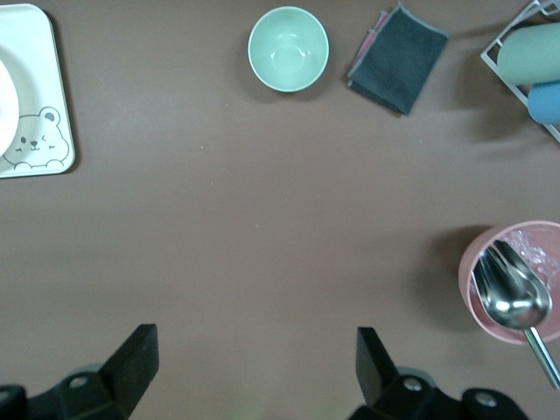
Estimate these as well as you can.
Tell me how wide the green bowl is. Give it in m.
0.123
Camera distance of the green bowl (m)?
0.542
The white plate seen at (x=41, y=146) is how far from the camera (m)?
0.577
